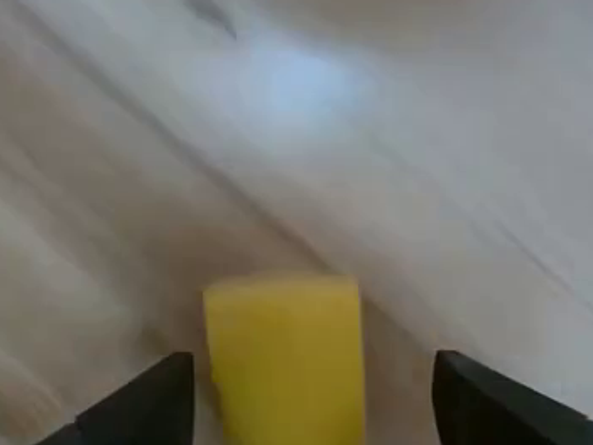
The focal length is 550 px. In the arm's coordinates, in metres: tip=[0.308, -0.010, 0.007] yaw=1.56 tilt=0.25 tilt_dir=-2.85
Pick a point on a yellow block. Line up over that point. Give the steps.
Yellow block: pixel (281, 320)
Where the gripper would land: (310, 378)
Gap right in the picture ≈ -0.005 m
Gap up in the picture ≈ 0.014 m
Picture right, in the arm's axes = (cos(yaw), sin(yaw)) = (cos(1.56), sin(1.56)) = (0.011, 1.000)
Picture up, in the arm's axes = (-sin(yaw), cos(yaw)) = (-1.000, 0.011)
Move = gap right × picture right + gap up × picture up = -0.005 × (0.011, 1.000) + 0.014 × (-1.000, 0.011) = (-0.014, -0.005) m
Target = tip + move = (0.308, -0.010) + (-0.014, -0.005) = (0.294, -0.015) m
Length of the move = √((-0.014)² + (-0.005)²) = 0.015 m
Lined up before the move (within 0.02 m)? 0.015 < 0.02, so yes
